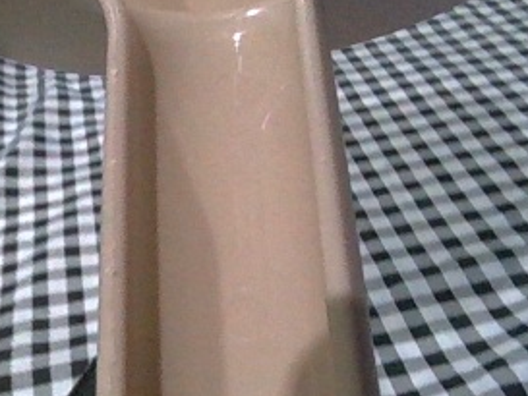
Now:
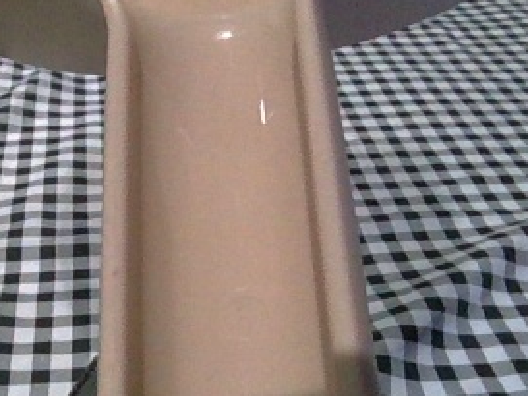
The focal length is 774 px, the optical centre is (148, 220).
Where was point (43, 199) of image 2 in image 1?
[33, 305]
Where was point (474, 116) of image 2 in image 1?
[522, 114]
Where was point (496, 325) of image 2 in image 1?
out of view
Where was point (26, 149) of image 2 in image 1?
[11, 240]
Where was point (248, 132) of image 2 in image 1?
moved
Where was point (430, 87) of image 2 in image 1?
[465, 85]
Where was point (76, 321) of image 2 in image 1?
out of view
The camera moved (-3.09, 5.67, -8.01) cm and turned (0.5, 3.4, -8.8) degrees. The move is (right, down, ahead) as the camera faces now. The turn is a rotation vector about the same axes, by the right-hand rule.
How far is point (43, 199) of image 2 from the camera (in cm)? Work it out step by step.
Match in image 1: (33, 305)
Lens distortion: small
Without the rotation = (33, 305) rotated by (-0.5, -3.4, 8.8) degrees = (-27, 290)
Disparity in y = 290 − 199 = 91 px
Pixels from centre = 290 − 220 = 70 px
Depth = (focal length × move down − pixels from centre × move ahead) ÷ disparity = (774 × 5.67 − 70 × (-8.01)) ÷ 91 = (4388.58 − (-560.7)) ÷ 91 = 4949.28 ÷ 91 = 54.4 cm
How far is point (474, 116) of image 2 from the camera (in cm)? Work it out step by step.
Match in image 1: (522, 114)
Lens distortion: small
Without the rotation = (522, 114) rotated by (-0.5, -3.4, 8.8) degrees = (478, 177)
Disparity in y = 177 − 116 = 61 px
Pixels from centre = 177 − 220 = -43 px
Depth = (focal length × move down − pixels from centre × move ahead) ÷ disparity = (774 × 5.67 − (-43) × (-8.01)) ÷ 61 = (4388.58 − 344.43) ÷ 61 = 4044.15 ÷ 61 = 66.3 cm
